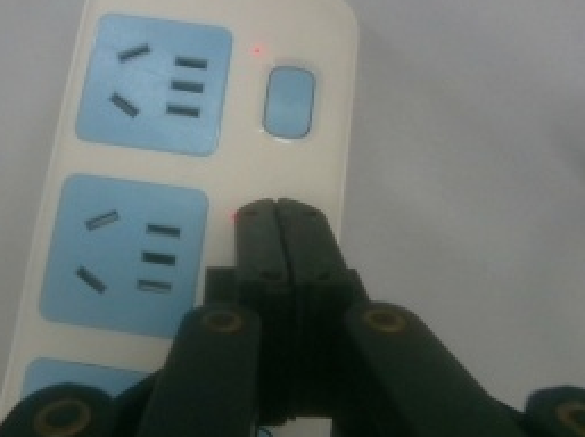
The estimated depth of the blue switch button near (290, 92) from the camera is 5 in.
